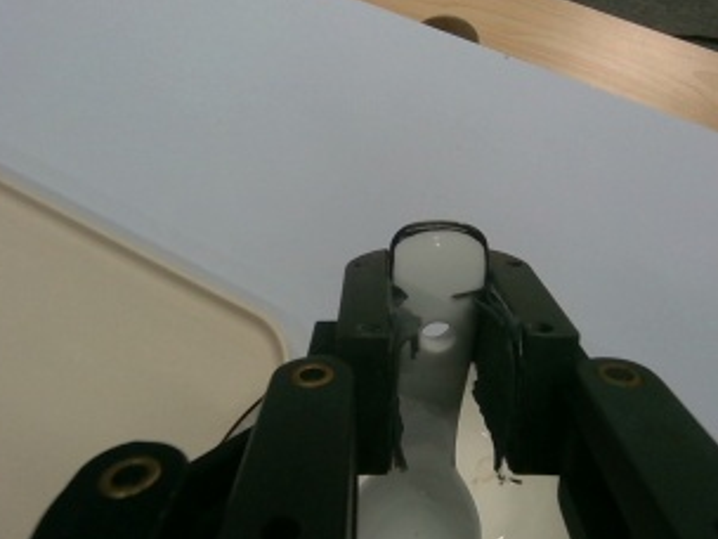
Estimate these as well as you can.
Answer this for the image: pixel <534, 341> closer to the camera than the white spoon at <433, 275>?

Yep

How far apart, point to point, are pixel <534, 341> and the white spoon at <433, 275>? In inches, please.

1.0 in

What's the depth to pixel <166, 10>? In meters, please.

0.376 m

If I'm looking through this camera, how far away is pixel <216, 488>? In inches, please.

2.6 in

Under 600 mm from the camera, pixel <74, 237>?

Yep

